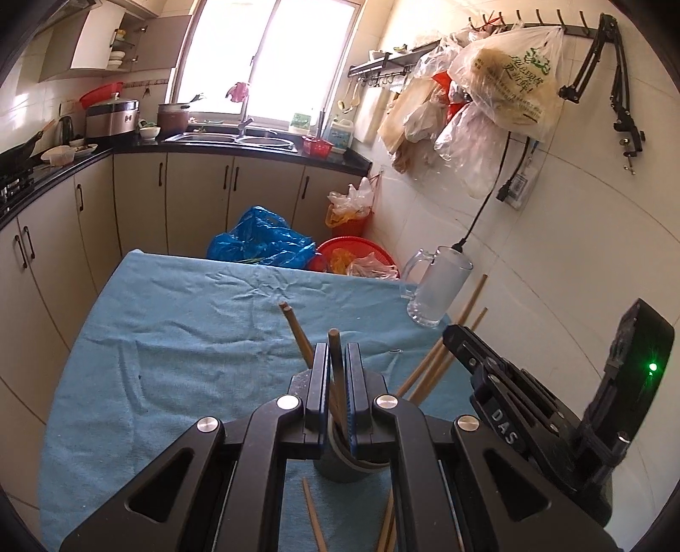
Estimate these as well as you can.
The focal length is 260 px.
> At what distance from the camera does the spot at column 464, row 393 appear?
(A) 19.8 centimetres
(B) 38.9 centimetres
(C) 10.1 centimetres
B
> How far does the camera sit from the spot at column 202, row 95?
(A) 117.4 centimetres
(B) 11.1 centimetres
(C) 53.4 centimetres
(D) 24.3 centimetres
A
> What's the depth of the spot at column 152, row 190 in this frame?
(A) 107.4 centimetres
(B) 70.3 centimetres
A
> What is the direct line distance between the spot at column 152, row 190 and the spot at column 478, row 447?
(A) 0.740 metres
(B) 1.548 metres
B
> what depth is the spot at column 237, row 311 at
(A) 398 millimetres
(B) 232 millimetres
A
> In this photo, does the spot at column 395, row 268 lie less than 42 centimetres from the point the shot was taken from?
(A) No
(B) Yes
A
